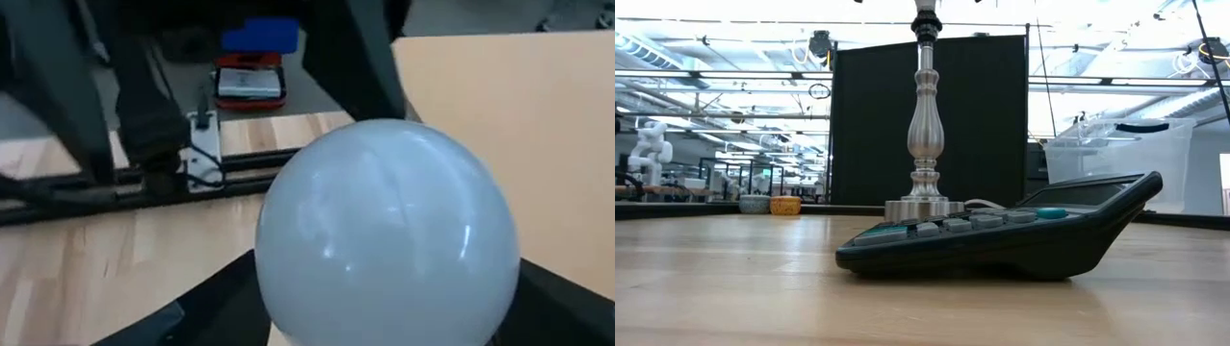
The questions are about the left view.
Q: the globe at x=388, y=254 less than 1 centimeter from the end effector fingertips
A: no
